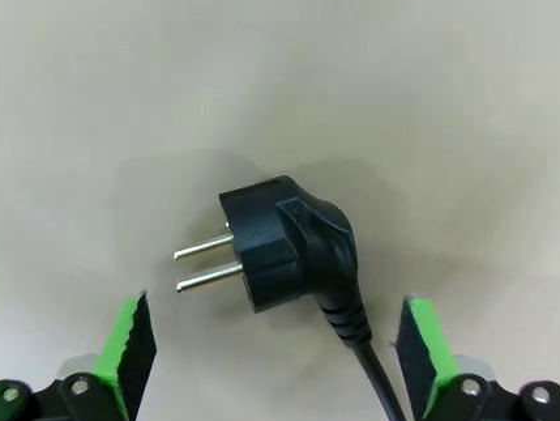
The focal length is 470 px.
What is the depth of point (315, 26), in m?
0.135
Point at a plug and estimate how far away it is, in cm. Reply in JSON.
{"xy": [290, 238], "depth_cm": 12.7}
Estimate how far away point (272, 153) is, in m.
0.147
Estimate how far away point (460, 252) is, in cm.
15.3
